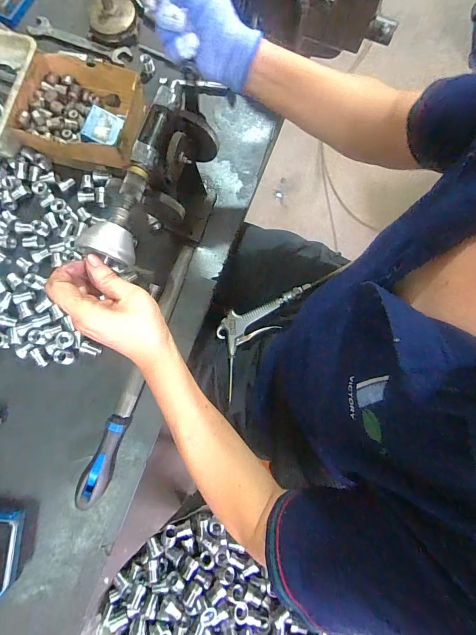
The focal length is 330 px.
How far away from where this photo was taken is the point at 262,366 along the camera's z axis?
1.832 ft

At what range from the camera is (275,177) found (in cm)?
116.0

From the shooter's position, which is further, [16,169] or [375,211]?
[375,211]

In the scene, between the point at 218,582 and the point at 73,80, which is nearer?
the point at 218,582

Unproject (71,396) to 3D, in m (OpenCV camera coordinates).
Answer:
(-0.228, 0.108, 0.446)

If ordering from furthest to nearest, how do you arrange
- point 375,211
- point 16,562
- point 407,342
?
point 375,211, point 16,562, point 407,342

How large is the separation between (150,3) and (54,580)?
649mm

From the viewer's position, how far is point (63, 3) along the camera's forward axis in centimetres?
56.9

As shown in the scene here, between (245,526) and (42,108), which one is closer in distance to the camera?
(245,526)

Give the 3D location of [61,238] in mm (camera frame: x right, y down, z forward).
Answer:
(-252, -112, 465)

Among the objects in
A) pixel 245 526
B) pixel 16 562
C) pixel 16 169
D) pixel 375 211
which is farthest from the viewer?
pixel 375 211

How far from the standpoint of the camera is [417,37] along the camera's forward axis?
1.31 m

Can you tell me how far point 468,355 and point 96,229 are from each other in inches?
11.52

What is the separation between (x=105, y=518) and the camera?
1.381ft

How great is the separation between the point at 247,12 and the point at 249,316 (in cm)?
46.8

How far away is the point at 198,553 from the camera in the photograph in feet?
1.44

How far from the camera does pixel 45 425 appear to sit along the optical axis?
0.44 meters

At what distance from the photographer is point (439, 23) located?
1319 millimetres

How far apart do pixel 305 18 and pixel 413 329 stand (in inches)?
21.57

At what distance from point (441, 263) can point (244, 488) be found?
0.812ft

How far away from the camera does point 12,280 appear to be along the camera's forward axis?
17.88 inches

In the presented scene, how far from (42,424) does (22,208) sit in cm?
31.4

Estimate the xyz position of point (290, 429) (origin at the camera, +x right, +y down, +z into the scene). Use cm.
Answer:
(8.1, 17.3, 50.2)
